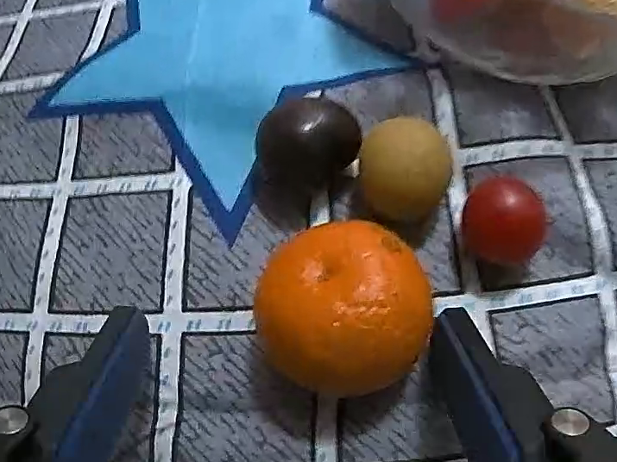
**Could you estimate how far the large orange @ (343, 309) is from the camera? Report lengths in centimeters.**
10.2 centimeters

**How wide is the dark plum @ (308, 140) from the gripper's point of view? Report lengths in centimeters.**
2.7 centimeters

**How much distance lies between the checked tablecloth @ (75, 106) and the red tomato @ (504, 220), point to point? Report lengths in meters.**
0.137 meters

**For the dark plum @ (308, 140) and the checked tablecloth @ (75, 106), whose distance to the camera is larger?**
the checked tablecloth

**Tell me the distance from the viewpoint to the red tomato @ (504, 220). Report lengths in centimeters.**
12.2 centimeters

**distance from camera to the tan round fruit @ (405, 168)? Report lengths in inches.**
5.0 inches

